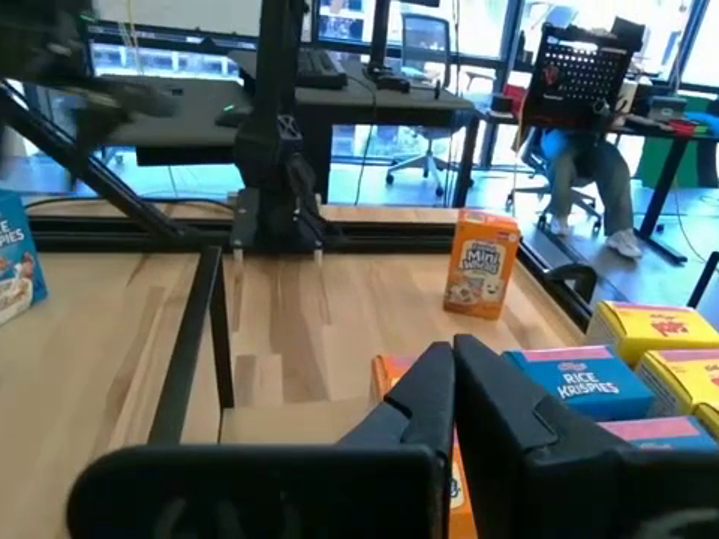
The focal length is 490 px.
### Need to know how much deeper the spot at [653, 268] is than the spot at [707, 307]. A rough figure will do. Don't use digits.
thirty-nine centimetres

### How far from the spot at [105, 51] is the spot at [653, 268]? A rough figure will do. Don't use digits.
three hundred seventy-three centimetres

### Please determine how far apart the spot at [167, 235] and the spot at [707, 307] are. A rough figure will do. Don't use digits.
two hundred seventy-eight centimetres

### Hey, which is nearer the camera, the spot at [677, 72] or the spot at [167, 235]?
the spot at [167, 235]

